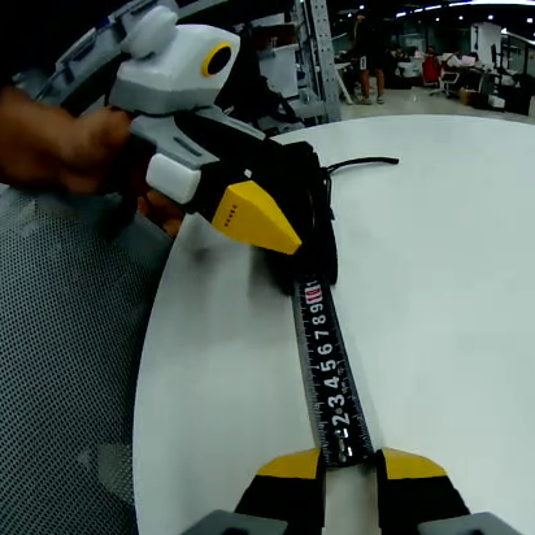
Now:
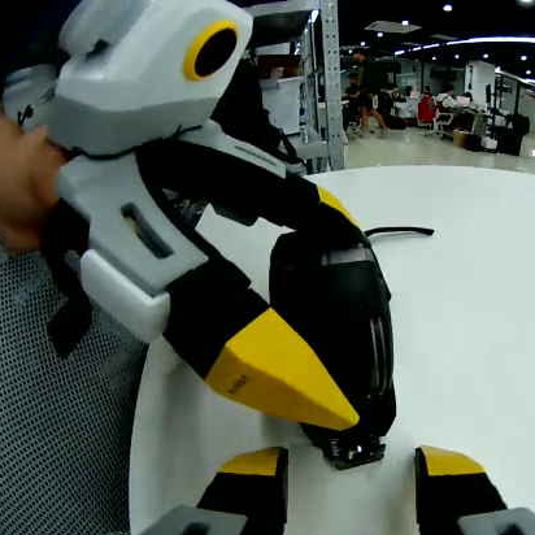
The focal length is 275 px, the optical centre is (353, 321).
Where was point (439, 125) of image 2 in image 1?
[445, 84]
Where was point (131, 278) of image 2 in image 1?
[176, 164]
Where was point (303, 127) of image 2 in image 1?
[302, 90]
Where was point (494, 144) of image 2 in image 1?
[501, 103]
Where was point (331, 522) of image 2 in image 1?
[289, 345]
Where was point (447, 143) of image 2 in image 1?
[454, 101]
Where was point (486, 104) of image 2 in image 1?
[492, 64]
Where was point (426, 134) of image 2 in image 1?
[432, 93]
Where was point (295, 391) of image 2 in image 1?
[258, 215]
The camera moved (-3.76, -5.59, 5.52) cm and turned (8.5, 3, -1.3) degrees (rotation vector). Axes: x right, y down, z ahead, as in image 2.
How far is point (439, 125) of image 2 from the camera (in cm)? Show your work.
In image 1: (445, 84)
Lens distortion: too large to triangulate
Estimated depth: about 371.8 cm
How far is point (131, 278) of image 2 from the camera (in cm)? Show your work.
In image 1: (176, 164)
Lens distortion: too large to triangulate
Estimated depth: about 5.3 cm
